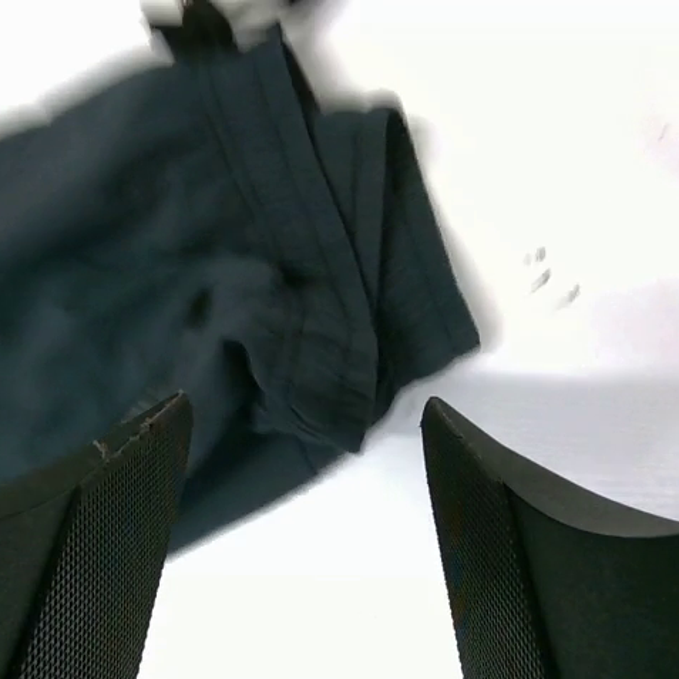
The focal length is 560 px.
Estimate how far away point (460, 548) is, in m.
0.10
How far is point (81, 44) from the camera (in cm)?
28.6
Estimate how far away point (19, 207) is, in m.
0.25
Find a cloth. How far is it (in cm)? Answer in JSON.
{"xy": [208, 235], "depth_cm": 24.4}
